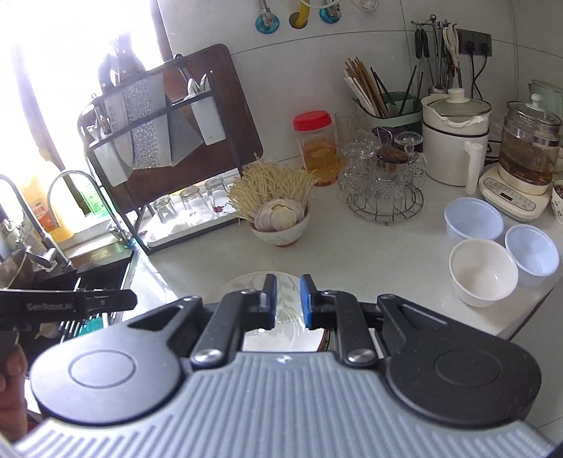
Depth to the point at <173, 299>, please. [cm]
I'd say 44.1cm.

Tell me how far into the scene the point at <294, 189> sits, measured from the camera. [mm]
Looks like 477mm.

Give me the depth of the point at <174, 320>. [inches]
I'd say 2.8in.

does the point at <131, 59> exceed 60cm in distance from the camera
No

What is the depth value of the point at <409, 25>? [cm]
52.6cm, roughly.

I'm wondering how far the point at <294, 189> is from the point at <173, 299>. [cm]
approx 30.9cm

